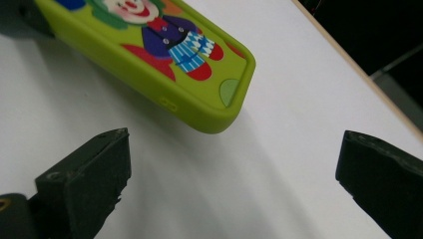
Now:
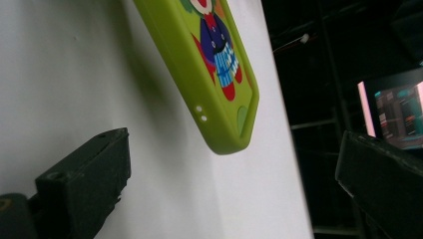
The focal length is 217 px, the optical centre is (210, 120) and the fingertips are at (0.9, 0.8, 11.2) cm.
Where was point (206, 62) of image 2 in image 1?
[154, 60]
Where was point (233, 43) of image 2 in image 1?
[202, 28]
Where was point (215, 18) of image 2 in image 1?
[167, 18]
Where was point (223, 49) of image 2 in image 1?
[185, 39]
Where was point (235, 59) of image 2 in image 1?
[208, 41]
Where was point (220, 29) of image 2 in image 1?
[176, 24]
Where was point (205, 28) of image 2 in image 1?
[149, 32]
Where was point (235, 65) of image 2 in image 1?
[209, 46]
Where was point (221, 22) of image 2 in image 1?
[178, 18]
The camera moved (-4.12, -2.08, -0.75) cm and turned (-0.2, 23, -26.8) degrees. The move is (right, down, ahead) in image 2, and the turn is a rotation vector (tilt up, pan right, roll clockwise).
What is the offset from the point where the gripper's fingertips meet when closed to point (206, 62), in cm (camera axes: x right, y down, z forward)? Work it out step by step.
Same point in image 1: (154, 60)
Lens distortion: small
Without the rotation = (154, 60) rotated by (0.2, -23, 26.8) degrees = (91, 4)
Shift in x = 91 - 206 = -115 px
Pixels from centre = 91 - 210 = -119 px
Depth = (focal length * move right - pixels from centre * move ahead) / shift = (217 * (-4.12) - (-119) * (-0.75)) / (-115) = (-894.04 - 89.25) / (-115) = -983.29 / (-115) = 8.6 cm
Right of the camera = (x - centre x) * depth / focal length = (206 - 210) * 8.6 / 217 = -0.2 cm
Down from the camera = (y - centre y) * depth / focal length = (62 - 120) * 8.6 / 217 = -2.3 cm
From the fingertips = (right, down, depth) - fingertips = (-0.2, -2.3, 8.6) - (0.9, 0.8, 11.2) = (-1.1, -3.1, -2.6) cm
Is that point where the fingertips would close? no
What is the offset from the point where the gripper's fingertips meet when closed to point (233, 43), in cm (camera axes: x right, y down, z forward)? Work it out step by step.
Same point in image 1: (202, 28)
Lens distortion: small
Without the rotation = (202, 28) rotated by (0.2, -23, 26.8) degrees = (160, 8)
Shift in x = 160 - 233 = -73 px
Pixels from centre = 160 - 210 = -50 px
Depth = (focal length * move right - pixels from centre * move ahead) / shift = (217 * (-4.12) - (-50) * (-0.75)) / (-73) = (-894.04 - 37.5) / (-73) = -931.54 / (-73) = 12.8 cm
Right of the camera = (x - centre x) * depth / focal length = (233 - 210) * 12.8 / 217 = 1.4 cm
Down from the camera = (y - centre y) * depth / focal length = (43 - 120) * 12.8 / 217 = -4.5 cm
From the fingertips = (right, down, depth) - fingertips = (1.4, -4.5, 12.8) - (0.9, 0.8, 11.2) = (0.5, -5.3, 1.6) cm
Is that point where the fingertips would close? no
